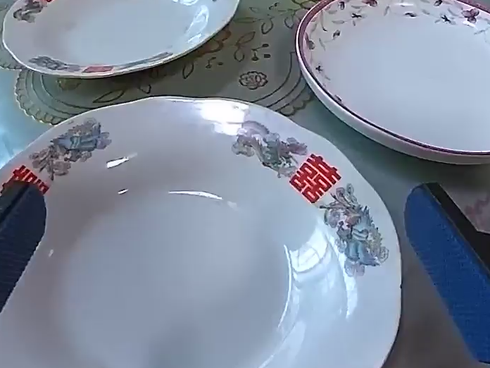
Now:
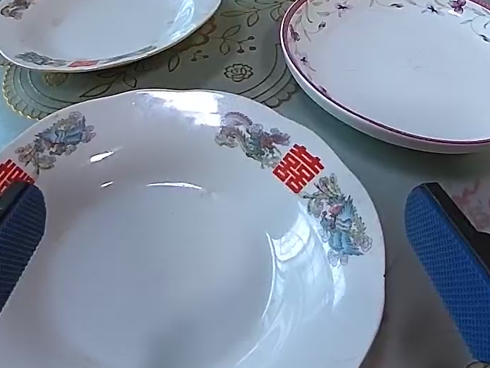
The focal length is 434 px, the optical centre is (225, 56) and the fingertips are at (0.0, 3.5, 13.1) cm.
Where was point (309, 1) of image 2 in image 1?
[324, 9]
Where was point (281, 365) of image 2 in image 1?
out of view
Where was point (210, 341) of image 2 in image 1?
[224, 351]
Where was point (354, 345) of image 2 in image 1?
[370, 355]
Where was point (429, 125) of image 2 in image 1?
[443, 136]
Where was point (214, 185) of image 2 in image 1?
[231, 194]
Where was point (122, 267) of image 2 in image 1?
[137, 275]
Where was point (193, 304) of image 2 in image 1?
[207, 312]
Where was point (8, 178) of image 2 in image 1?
[21, 184]
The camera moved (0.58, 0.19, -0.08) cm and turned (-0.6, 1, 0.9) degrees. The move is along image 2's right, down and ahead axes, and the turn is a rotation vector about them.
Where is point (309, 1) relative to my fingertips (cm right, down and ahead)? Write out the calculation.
Same point in image 1: (324, 9)
Lens distortion: small
Without the rotation = (324, 9) rotated by (0.6, -1, -0.9) degrees = (315, 3)
Disparity in x = 315 - 309 = 6 px, too small to triangulate
Depth by eye: about 35.0 cm
Right of the camera = (x - centre x) * depth / focal length = (309 - 225) * 35.0 / 434 = 6.8 cm
Down from the camera = (y - centre y) * depth / focal length = (1 - 56) * 35.0 / 434 = -4.4 cm
From the fingertips = (right, down, depth) - fingertips = (6.8, -4.4, 35.0) - (0.0, 3.5, 13.1) = (6.8, -7.9, 21.9) cm
Between the fingers? no
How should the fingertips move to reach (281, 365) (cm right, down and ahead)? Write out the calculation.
Same point in image 1: out of view, so can't triangulate
Depth by eye: about 13.7 cm
Right of the camera: about 2.2 cm
Down from the camera: about 12.1 cm
From the fingertips = (right, down, depth) - fingertips = (2.2, 12.1, 13.7) - (0.0, 3.5, 13.1) = (2.2, 8.6, 0.6) cm
Between the fingers? no
